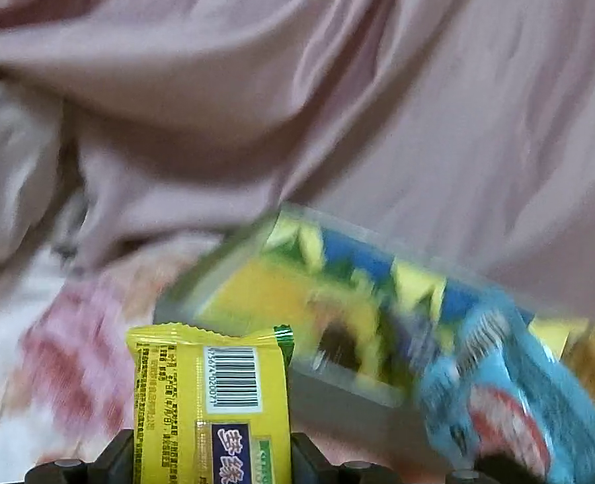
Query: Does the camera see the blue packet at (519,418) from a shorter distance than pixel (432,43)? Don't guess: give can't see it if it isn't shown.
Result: yep
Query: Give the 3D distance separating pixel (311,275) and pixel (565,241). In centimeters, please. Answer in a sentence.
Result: The segment joining pixel (311,275) and pixel (565,241) has a length of 30.2 centimeters.
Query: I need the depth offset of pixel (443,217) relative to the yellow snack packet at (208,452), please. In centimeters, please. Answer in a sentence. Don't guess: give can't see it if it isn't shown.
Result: Pixel (443,217) sits deeper in the scene than the yellow snack packet at (208,452), by 40.6 centimeters.
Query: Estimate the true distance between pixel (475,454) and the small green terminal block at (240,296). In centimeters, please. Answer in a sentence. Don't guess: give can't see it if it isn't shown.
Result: can't see it
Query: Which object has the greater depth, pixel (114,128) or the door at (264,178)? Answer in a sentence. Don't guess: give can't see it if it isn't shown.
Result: can't see it
